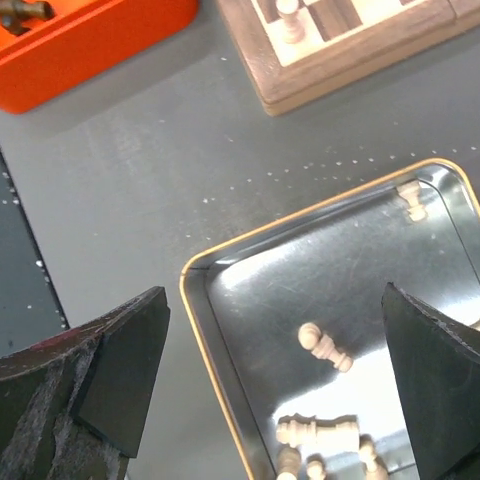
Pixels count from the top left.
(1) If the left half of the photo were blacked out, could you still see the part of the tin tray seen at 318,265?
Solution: yes
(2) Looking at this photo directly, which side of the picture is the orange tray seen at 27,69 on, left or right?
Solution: left
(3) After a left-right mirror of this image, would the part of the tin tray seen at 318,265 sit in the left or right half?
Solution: left
